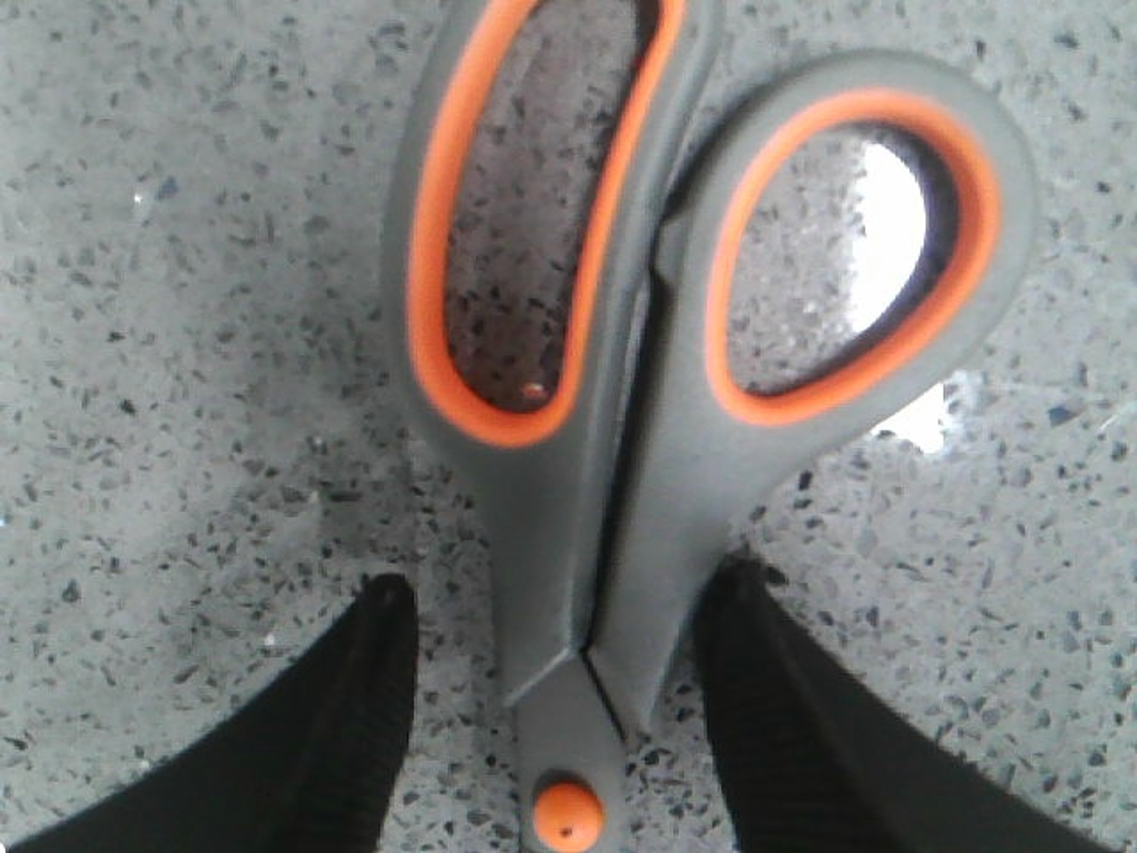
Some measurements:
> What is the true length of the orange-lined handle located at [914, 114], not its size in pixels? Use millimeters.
45 millimeters
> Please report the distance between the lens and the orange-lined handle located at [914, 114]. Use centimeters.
10.9 centimeters
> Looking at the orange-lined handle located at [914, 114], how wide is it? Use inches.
1.2 inches
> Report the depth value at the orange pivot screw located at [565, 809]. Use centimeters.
12.6 centimeters
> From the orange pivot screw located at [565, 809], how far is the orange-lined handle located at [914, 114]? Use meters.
0.105 meters
